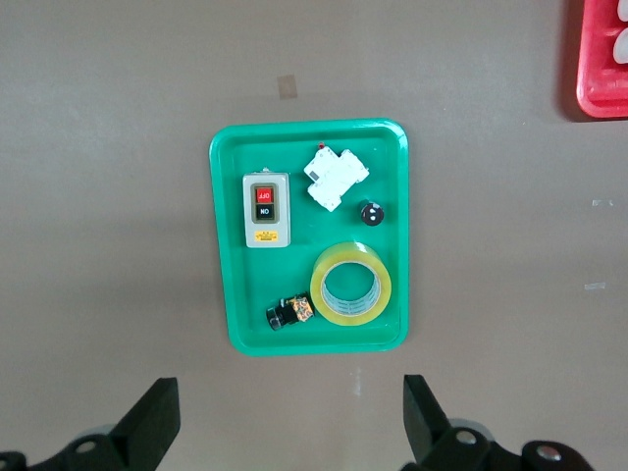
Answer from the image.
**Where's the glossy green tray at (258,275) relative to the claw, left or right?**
left

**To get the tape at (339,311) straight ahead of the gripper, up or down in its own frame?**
down

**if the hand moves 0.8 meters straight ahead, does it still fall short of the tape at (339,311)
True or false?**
false

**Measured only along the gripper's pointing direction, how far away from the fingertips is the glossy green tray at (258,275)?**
40.0 centimeters

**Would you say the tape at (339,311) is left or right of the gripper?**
right

